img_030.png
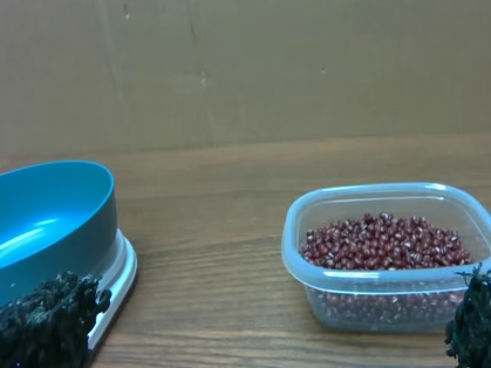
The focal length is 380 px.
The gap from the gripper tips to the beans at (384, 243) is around 23.1 cm.
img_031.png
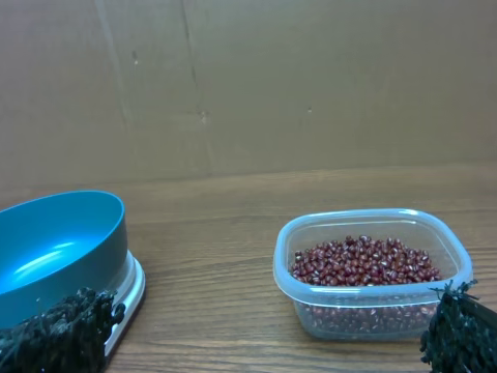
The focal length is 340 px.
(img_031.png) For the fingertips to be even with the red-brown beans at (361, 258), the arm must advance 18.4 cm.
